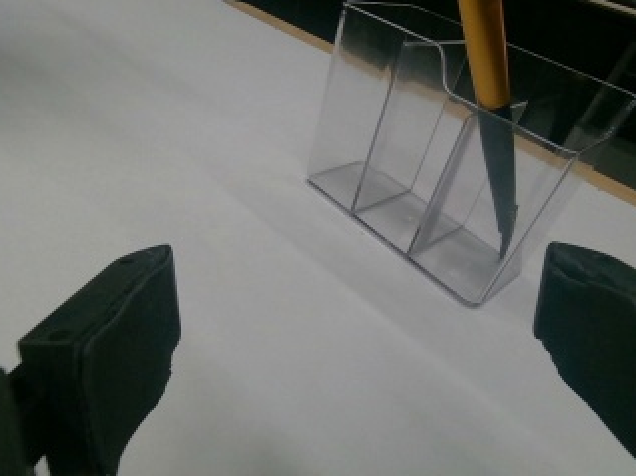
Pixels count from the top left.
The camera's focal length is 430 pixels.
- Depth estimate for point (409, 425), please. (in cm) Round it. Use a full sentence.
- Point (409, 425) sits 16 centimetres from the camera.
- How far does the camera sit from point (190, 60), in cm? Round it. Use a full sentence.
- The camera is separated from point (190, 60) by 39 centimetres.
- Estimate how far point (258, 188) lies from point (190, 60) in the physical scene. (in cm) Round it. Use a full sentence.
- The segment joining point (190, 60) and point (258, 188) has a length of 20 centimetres.
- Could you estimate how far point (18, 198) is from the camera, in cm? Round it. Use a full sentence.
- The estimated depth of point (18, 198) from the camera is 20 centimetres.
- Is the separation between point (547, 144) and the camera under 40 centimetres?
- yes
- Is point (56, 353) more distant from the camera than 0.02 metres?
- yes
